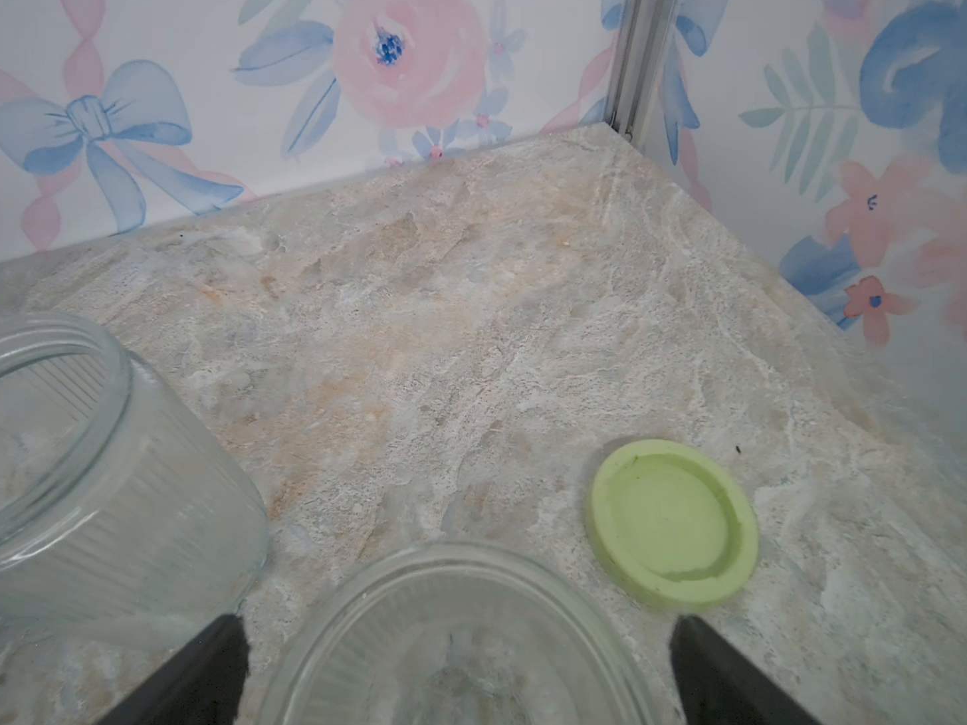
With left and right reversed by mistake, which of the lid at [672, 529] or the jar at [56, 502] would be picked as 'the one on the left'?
the lid
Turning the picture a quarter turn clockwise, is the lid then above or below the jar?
below
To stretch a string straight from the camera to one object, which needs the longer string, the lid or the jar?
the lid
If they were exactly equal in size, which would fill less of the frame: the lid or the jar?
the lid
